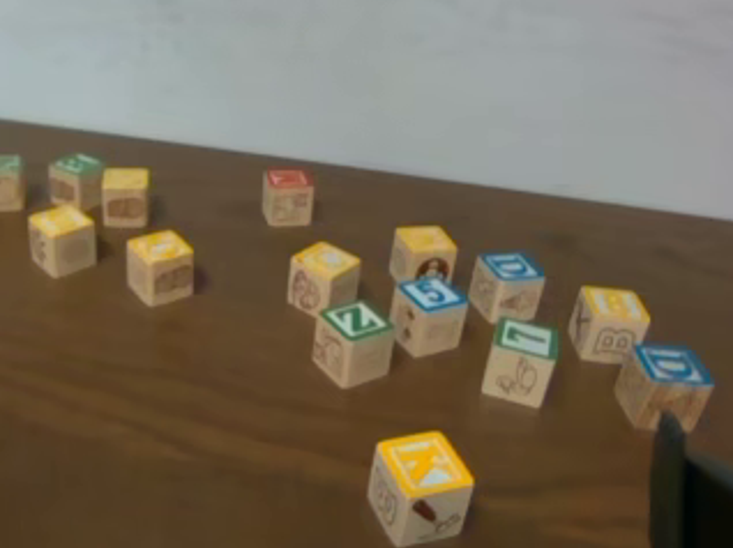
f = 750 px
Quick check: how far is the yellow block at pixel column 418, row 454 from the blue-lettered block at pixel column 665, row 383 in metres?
0.139 meters

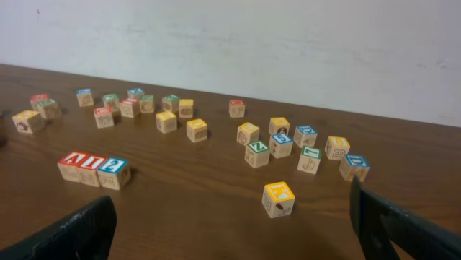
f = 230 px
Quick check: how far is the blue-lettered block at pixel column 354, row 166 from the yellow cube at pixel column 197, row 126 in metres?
0.264 meters

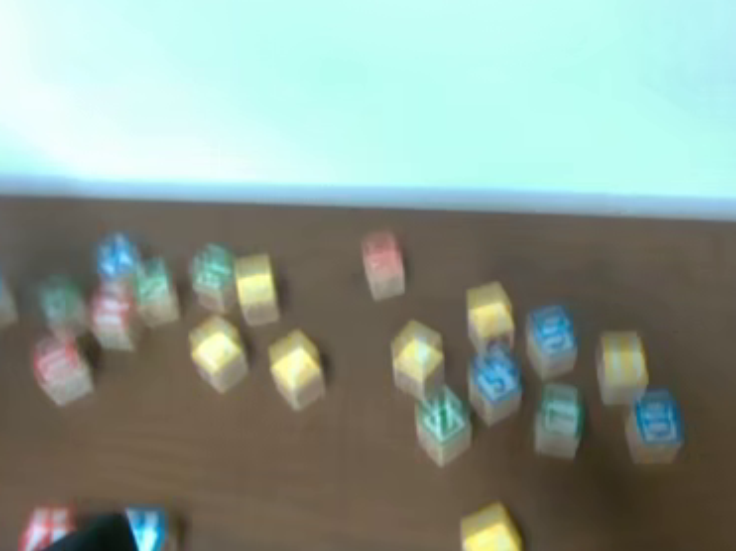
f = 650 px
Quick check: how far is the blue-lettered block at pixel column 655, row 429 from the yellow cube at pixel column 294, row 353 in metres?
0.278 meters

